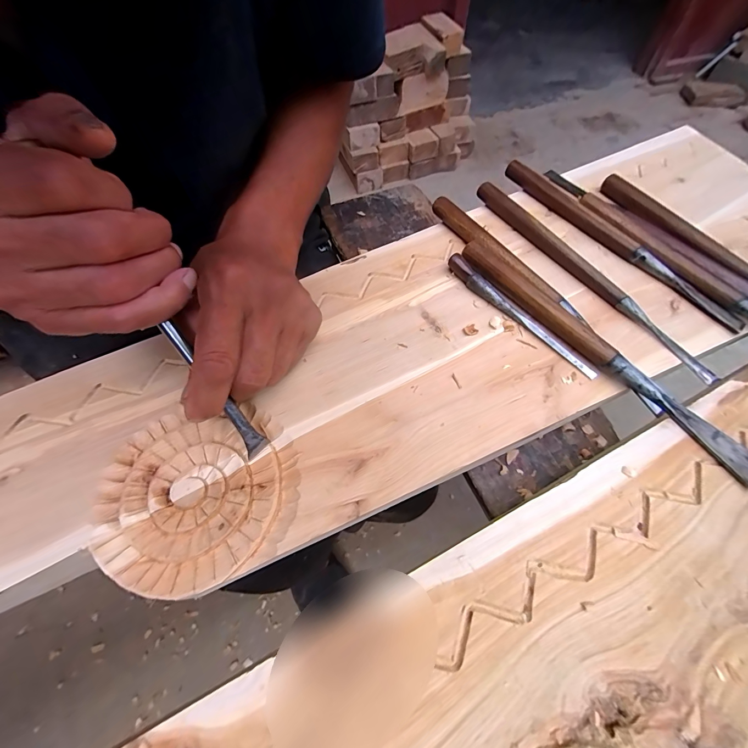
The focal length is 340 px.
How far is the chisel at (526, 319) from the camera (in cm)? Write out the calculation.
Opposite edges: (448, 258), (592, 380)
Actual size ≈ 15.1 cm
Apparent size = √((592 - 448)² + (380 - 258)²) = 189 px
Depth = focal length · actual size / apparent size = 340 · 15.1 / 189 = 27.2 cm
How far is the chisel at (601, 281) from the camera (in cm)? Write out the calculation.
Opposite edges: (478, 187), (716, 380)
Actual size ≈ 26.4 cm
Apparent size = √((716 - 478)² + (380 - 187)²) = 306 px
Depth = focal length · actual size / apparent size = 340 · 26.4 / 306 = 29.3 cm
